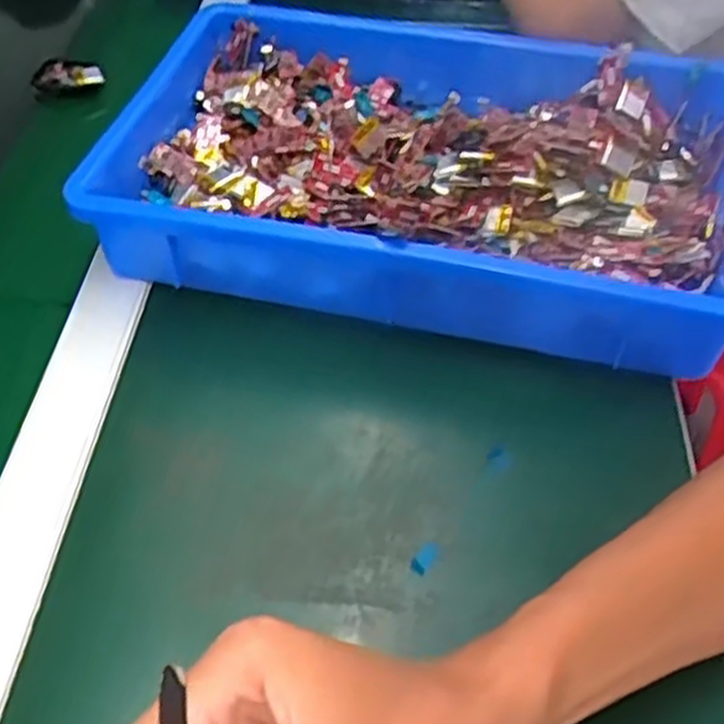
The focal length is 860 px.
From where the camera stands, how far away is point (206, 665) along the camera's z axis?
25.9 centimetres

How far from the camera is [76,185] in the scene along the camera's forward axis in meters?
0.465

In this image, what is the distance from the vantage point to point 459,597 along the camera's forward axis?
382 mm

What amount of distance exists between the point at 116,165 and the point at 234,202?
0.075 meters

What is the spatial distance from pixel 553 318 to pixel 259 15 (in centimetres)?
31.5

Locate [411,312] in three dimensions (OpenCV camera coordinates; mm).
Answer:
(27, -27, 483)

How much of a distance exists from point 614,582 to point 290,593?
0.456 ft

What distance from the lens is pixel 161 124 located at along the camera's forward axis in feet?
1.885

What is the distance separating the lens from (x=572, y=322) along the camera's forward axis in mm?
456

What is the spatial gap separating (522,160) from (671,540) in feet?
0.940

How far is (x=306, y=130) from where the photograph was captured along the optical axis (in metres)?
0.529

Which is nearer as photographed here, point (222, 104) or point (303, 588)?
point (303, 588)

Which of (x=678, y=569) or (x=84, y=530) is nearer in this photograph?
(x=678, y=569)

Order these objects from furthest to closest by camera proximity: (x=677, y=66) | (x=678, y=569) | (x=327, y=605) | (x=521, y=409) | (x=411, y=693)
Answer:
(x=677, y=66) > (x=521, y=409) > (x=327, y=605) > (x=678, y=569) > (x=411, y=693)

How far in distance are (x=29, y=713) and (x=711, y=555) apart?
0.272 m

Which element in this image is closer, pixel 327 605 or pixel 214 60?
pixel 327 605

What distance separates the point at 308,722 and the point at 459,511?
7.30 inches

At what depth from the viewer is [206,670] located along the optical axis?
0.258 m

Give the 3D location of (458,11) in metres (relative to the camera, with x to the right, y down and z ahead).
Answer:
(0.081, -0.299, 0.769)

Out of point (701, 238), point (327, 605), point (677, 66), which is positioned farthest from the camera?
point (677, 66)

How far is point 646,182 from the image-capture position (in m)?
0.554

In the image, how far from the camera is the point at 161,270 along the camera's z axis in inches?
19.57

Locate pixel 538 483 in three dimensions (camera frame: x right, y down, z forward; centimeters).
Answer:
(8.8, 6.1, 43.4)
